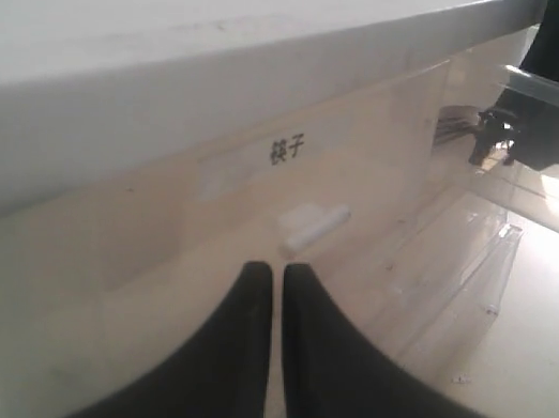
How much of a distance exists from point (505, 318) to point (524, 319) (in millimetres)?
14

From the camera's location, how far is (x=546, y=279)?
429 mm

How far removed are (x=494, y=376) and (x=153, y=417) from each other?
328 mm

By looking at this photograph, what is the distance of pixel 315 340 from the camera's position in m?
0.081

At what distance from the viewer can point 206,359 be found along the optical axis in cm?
7.6

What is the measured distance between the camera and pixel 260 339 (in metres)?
0.087

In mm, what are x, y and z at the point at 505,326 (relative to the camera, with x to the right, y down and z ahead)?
(160, 83, 379)

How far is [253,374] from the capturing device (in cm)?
7.0

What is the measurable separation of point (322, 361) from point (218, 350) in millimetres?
15

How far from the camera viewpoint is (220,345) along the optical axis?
0.080 m

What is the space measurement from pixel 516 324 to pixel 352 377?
356 mm

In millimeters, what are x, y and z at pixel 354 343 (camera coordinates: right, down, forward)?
(11, 20, 78)

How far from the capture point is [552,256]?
0.457 m

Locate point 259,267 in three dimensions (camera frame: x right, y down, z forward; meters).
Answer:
(-0.004, 0.013, 0.114)

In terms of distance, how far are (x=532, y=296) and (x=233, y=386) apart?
397 millimetres

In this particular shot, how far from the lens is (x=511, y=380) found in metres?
0.338

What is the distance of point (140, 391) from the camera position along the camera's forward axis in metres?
0.067
